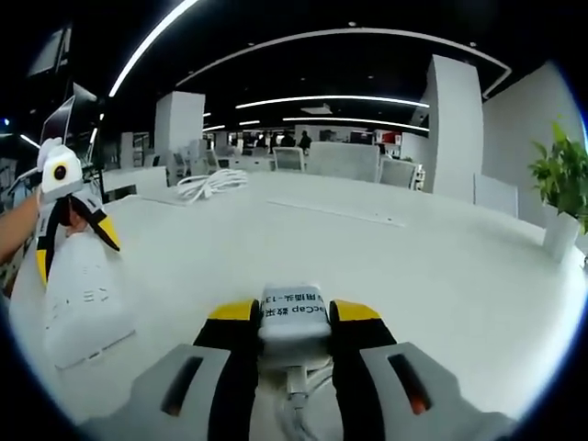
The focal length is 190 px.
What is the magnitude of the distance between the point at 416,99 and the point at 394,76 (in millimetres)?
1014

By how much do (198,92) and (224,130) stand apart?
1.394m

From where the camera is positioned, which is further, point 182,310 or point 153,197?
point 153,197

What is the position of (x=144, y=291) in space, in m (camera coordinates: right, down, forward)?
(-0.136, 0.067, 0.129)

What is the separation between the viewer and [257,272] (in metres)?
0.183

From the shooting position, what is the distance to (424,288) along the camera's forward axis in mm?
155

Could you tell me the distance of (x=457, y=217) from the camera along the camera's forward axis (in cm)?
40.1

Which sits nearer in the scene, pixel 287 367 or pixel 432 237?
pixel 287 367

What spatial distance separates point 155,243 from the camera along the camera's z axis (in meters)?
0.214

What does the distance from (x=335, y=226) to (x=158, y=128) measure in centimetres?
526.1

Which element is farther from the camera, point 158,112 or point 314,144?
point 158,112

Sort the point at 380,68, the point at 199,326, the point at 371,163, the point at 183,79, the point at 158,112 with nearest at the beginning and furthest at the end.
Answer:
the point at 199,326 < the point at 371,163 < the point at 380,68 < the point at 183,79 < the point at 158,112

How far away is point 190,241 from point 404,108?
533.3cm

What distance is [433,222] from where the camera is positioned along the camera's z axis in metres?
0.348

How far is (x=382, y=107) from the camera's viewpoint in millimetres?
3964

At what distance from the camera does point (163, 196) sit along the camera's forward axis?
0.474m

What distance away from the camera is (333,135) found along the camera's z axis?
4.602 meters

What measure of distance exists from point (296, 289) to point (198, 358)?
0.229 feet

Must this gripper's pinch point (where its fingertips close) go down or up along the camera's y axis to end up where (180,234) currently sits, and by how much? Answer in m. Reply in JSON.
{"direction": "up", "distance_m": 0.031}

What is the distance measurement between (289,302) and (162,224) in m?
0.289

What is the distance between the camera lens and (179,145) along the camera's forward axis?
12.002 feet

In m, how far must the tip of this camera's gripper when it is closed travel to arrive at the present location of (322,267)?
0.070

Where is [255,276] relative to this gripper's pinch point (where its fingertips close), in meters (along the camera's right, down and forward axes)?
(-0.048, 0.000, 0.050)

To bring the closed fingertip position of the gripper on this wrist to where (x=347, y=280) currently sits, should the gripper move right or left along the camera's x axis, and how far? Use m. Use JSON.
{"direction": "right", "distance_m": 0.040}

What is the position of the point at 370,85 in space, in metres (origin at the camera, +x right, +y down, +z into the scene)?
(1.645, -2.860, 3.252)

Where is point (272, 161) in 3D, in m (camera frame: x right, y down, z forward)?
(-0.313, -0.811, 2.672)

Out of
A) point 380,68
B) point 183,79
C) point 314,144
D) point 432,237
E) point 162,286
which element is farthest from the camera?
point 183,79
